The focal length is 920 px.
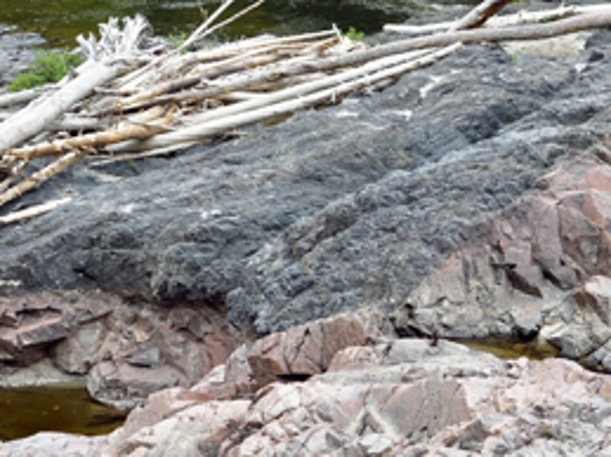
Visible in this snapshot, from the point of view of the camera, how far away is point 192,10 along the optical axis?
25585 mm

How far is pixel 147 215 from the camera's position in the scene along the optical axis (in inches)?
385

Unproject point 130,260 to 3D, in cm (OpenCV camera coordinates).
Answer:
(-181, 32, 943)

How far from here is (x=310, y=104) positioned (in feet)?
43.8

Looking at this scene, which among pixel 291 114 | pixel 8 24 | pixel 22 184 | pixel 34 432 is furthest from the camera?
pixel 8 24

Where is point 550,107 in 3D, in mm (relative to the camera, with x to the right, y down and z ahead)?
(2994, -1504, 11434)

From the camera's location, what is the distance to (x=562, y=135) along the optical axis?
9.74m

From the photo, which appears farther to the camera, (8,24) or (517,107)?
(8,24)

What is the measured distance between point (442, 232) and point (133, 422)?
11.0ft

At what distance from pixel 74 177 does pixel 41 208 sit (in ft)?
3.12

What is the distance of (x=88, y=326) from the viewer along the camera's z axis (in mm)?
9466

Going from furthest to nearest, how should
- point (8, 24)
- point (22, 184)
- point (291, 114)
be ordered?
point (8, 24) > point (291, 114) > point (22, 184)

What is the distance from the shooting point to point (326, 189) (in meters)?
10.2

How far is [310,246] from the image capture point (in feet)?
30.0

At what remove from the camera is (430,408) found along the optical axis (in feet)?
18.7

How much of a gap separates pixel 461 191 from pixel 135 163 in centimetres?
462

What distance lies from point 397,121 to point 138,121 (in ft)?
11.2

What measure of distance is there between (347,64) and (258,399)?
859 centimetres

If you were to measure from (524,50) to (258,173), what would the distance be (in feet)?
21.0

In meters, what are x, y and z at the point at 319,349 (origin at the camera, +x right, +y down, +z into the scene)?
(0.10, 0.97, 7.56)

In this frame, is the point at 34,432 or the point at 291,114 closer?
the point at 34,432

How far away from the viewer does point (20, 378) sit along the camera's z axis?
9426 millimetres

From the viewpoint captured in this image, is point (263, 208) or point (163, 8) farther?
point (163, 8)
